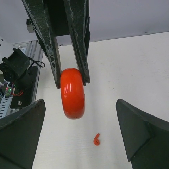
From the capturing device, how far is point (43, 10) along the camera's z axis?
0.376 feet

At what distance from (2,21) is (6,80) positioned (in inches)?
14.41

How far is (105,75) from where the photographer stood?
1.683 feet

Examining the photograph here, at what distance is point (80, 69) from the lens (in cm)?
13.0

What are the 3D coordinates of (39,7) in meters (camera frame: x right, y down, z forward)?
(-0.038, -0.065, 0.114)

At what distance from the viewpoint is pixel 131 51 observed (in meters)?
0.583

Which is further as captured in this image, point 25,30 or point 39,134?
point 25,30

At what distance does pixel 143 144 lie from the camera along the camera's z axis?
0.087 m

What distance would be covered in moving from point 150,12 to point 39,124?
740mm

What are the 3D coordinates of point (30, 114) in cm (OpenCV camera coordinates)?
(-4.3, 2.4, 10.7)

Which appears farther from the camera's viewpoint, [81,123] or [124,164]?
[81,123]

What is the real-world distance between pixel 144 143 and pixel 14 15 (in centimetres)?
72.8

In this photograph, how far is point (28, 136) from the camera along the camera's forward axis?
0.103 meters

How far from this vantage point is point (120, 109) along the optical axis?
138mm

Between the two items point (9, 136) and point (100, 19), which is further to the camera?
point (100, 19)

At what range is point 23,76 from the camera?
1.499 feet

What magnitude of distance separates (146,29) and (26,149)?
0.796m
